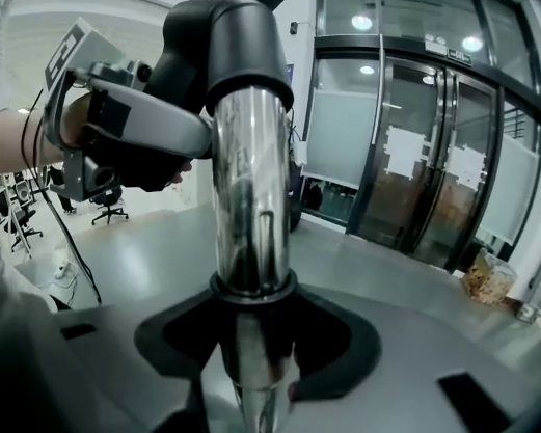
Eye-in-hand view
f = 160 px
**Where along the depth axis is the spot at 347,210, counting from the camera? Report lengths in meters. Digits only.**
2.33

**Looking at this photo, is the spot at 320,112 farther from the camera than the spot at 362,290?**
Yes

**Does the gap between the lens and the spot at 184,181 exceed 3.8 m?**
No

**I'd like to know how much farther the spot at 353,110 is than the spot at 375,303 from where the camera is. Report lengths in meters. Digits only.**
0.62

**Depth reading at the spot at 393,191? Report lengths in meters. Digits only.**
1.89

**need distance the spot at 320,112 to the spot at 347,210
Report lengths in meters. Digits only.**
1.56

